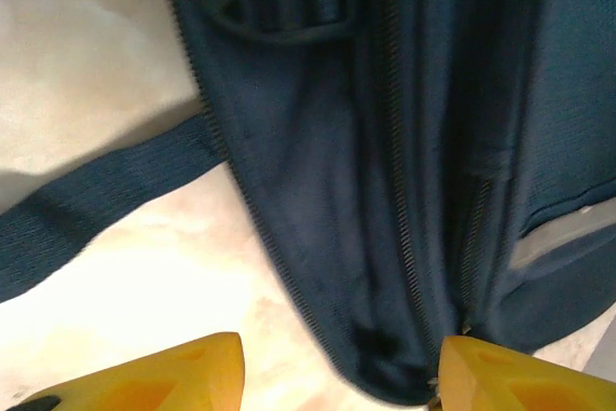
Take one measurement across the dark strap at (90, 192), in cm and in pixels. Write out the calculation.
True size ≈ 2.2 cm
Edges: (75, 170), (111, 224)
Size in the image = √((111 - 75)² + (224 - 170)²) = 65 px
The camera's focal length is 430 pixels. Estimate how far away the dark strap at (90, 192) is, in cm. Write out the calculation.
Depth = focal length · true size / size in the image = 430 · 2.2 / 65 = 14.6 cm
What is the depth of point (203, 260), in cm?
18.2
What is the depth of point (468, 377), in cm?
7.5
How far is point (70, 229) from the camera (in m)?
0.14
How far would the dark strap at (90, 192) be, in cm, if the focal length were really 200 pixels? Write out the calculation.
Depth = focal length · true size / size in the image = 200 · 2.2 / 65 = 6.8 cm
